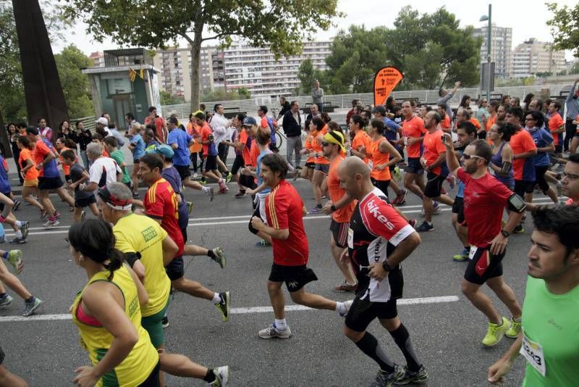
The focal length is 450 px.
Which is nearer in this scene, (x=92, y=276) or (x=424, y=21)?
(x=92, y=276)

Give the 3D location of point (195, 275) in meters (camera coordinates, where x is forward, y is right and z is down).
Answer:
(6.18, -1.28, 1.11)

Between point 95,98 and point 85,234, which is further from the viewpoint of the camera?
point 95,98

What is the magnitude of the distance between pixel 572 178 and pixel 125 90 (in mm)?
34143

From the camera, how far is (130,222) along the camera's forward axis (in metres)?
3.29

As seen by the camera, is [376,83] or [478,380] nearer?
[478,380]

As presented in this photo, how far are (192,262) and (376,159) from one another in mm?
3348

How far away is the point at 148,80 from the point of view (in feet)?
107

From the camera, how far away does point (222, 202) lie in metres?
10.4

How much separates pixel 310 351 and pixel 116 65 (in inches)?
1360

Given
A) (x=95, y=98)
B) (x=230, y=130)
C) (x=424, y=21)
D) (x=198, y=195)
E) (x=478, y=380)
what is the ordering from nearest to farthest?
(x=478, y=380), (x=198, y=195), (x=230, y=130), (x=95, y=98), (x=424, y=21)

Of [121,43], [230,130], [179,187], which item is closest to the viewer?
[179,187]

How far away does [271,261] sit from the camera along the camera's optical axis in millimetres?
6500

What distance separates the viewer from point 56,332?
15.5 ft

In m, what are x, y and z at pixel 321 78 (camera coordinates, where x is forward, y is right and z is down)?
(57.66, 4.10, -14.59)

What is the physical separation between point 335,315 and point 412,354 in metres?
1.39

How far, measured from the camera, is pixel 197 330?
182 inches

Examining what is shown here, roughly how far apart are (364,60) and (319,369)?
57130 mm

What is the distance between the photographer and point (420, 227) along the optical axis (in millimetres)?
7484

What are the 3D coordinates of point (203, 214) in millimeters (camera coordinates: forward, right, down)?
(9516, -1816, 433)

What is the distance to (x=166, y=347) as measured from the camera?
4.33 meters

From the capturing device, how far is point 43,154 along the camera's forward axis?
8906 mm

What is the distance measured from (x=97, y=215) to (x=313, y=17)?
60.1ft
